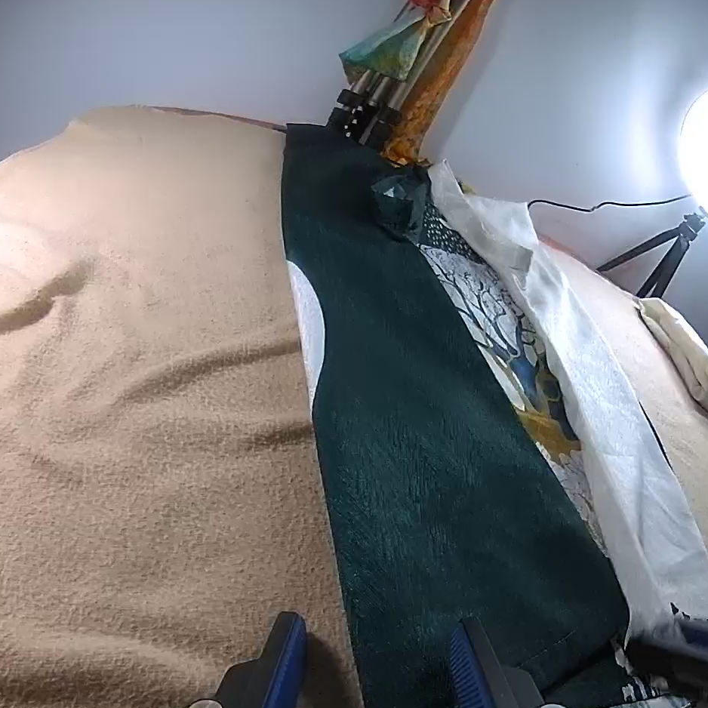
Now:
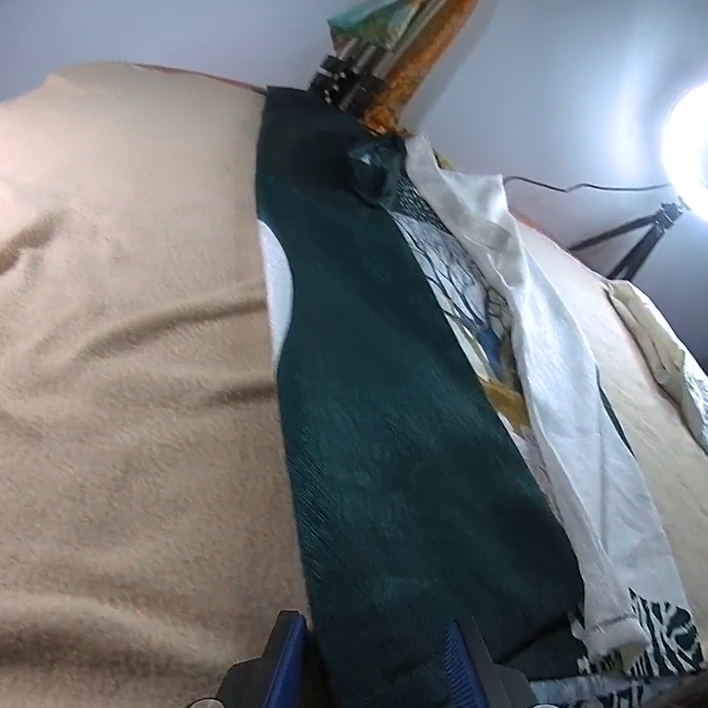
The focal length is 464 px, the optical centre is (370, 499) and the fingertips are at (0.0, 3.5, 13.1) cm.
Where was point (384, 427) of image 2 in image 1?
[422, 463]
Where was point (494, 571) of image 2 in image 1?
[536, 601]
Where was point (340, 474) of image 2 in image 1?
[380, 512]
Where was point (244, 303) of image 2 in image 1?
[278, 345]
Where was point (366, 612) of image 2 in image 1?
[407, 648]
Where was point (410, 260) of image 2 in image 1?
[439, 292]
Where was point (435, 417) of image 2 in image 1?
[472, 449]
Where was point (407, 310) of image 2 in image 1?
[440, 343]
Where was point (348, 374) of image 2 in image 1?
[384, 411]
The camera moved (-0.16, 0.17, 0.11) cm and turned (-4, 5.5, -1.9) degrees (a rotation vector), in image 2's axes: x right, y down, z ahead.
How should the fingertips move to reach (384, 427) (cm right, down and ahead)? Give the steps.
Match in image 1: (422, 463)
Lens distortion: small
Corrected for the turn = (422, 463) rotated by (4, -5.5, 1.9) degrees = (379, 432)
Parallax in x = 379 − 384 = -5 px, too small to triangulate
Depth by eye ≈ 16.6 cm
Right of the camera = (x − centre x) × depth ÷ focal length = (384 − 370) × 16.6 ÷ 464 = 0.5 cm
Down from the camera = (y − centre y) × depth ÷ focal length = (427 − 499) × 16.6 ÷ 464 = -2.6 cm
From the fingertips = (right, down, depth) − fingertips = (0.5, -2.6, 16.6) − (0.0, 3.5, 13.1) = (0.5, -6.1, 3.5) cm
Between the fingers? no
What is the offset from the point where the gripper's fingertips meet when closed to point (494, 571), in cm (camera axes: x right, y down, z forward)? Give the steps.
Match in image 1: (536, 601)
Lens distortion: too large to triangulate
Depth by eye ≈ 15.8 cm
Right of the camera ≈ 4.4 cm
Down from the camera ≈ 2.5 cm
From the fingertips = (right, down, depth) − fingertips = (4.4, 2.5, 15.8) − (0.0, 3.5, 13.1) = (4.4, -1.0, 2.7) cm
Between the fingers? no
